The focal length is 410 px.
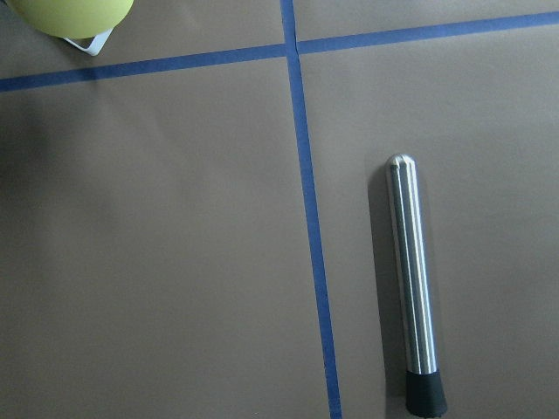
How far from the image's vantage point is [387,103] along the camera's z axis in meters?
0.324

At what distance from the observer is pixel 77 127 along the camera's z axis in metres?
0.319

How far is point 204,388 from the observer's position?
34.0 cm

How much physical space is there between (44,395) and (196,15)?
33.3 cm

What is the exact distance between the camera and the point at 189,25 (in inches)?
12.41

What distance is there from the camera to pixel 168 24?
0.315 metres

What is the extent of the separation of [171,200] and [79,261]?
0.293 feet

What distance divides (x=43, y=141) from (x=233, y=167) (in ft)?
0.495

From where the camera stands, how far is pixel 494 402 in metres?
0.347

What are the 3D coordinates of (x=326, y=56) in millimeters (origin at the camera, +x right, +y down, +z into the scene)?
(36, -123, 320)

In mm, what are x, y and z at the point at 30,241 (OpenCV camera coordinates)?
(-201, 24, 325)

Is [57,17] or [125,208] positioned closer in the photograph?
[57,17]

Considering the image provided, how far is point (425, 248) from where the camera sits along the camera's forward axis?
0.334 meters

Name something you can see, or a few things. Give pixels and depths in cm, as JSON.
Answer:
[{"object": "steel muddler", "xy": [415, 289], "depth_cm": 32.0}]

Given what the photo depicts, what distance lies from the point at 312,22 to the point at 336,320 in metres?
0.241

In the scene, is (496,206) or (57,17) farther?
(496,206)

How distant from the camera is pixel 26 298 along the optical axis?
12.96 inches

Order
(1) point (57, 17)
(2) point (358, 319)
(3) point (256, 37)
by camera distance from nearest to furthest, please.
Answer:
(1) point (57, 17) < (3) point (256, 37) < (2) point (358, 319)
